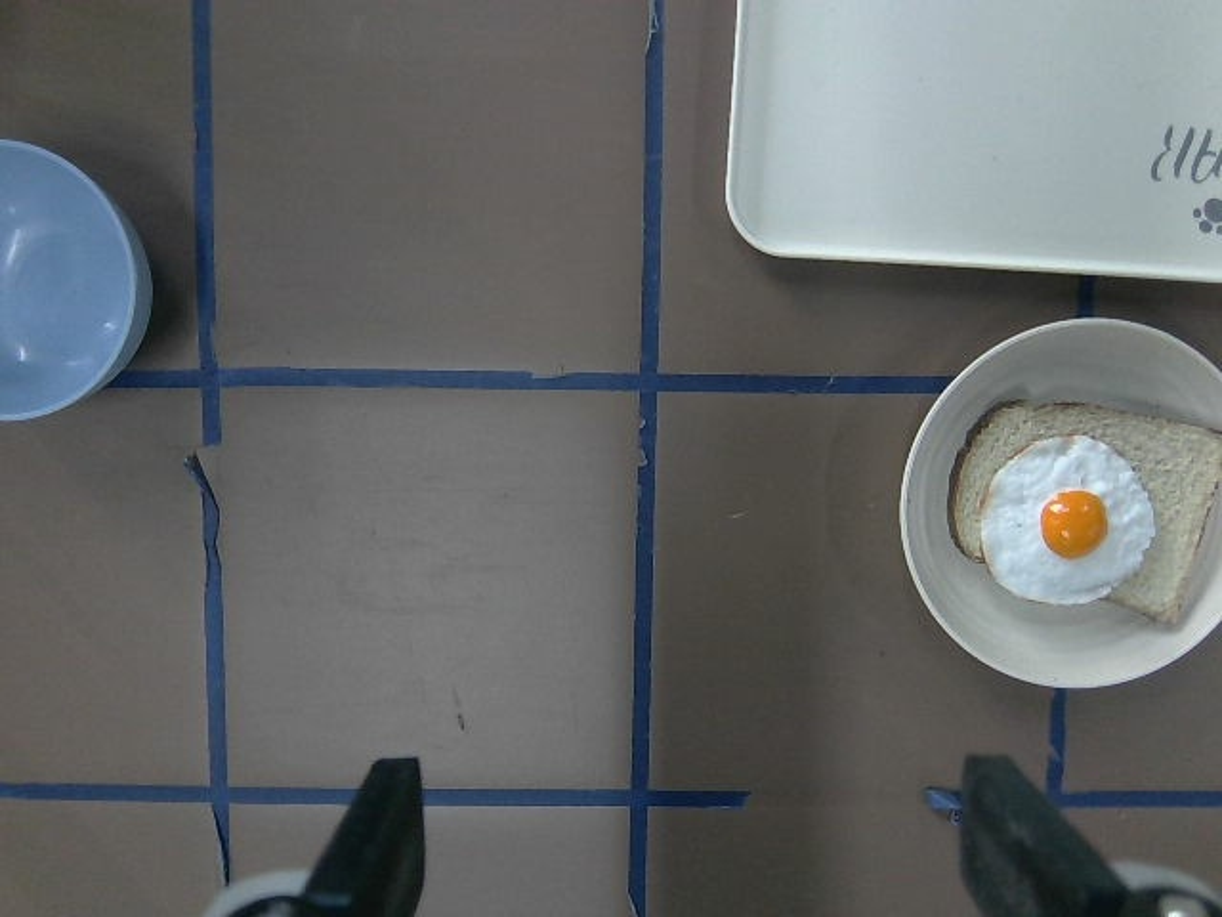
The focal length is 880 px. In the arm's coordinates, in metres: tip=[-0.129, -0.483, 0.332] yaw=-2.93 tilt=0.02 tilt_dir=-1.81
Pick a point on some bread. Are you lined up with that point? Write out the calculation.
Bread: pixel (1173, 457)
Going straight down, the gripper lands at: (632, 512)
Offset right in the picture ≈ 0.293 m
Offset up in the picture ≈ 0.031 m
Picture right, in the arm's axes = (cos(yaw), sin(yaw)) = (cos(-2.93), sin(-2.93)) = (-0.978, -0.210)
Picture up, in the arm's axes = (-sin(yaw), cos(yaw)) = (0.210, -0.978)
Move = offset right × picture right + offset up × picture up = 0.293 × (-0.978, -0.210) + 0.031 × (0.210, -0.978) = (-0.280, -0.092) m
Goal = tip + move = (-0.129, -0.483) + (-0.280, -0.092) = (-0.409, -0.575) m
Distance to move = √((-0.280)² + (-0.092)²) = 0.295 m
Lined up (within 0.02 m)? 0.295 ≥ 0.02, so no
